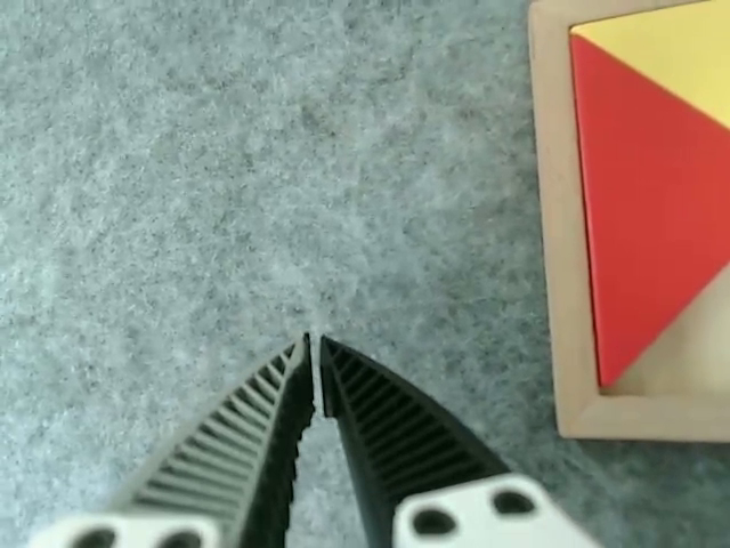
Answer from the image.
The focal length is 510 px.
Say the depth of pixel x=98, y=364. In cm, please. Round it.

19 centimeters.

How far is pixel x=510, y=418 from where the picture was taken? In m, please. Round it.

0.14 meters.

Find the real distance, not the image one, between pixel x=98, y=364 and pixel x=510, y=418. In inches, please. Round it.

6 inches.

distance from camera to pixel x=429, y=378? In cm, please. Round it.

15 centimeters.

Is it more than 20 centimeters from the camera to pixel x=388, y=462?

No.

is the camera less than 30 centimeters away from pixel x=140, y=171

Yes.

